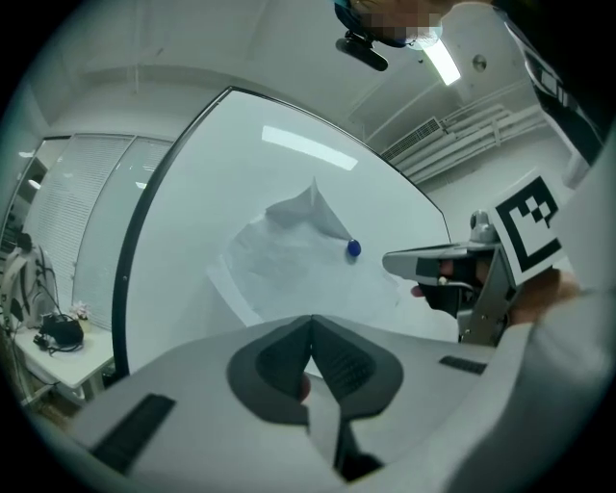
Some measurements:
> Give the pixel coordinates of any paper. Write "None" for anything that's not in the picture.
(279, 260)
> Depth reading at the surface at (208, 204)? No need to be exact. Don't use digits.
One hundred fifty-four millimetres.
> Could you check if the surface at (436, 249) is closer to the camera than 70 millimetres? Write 1 for yes and 0 for no.
0
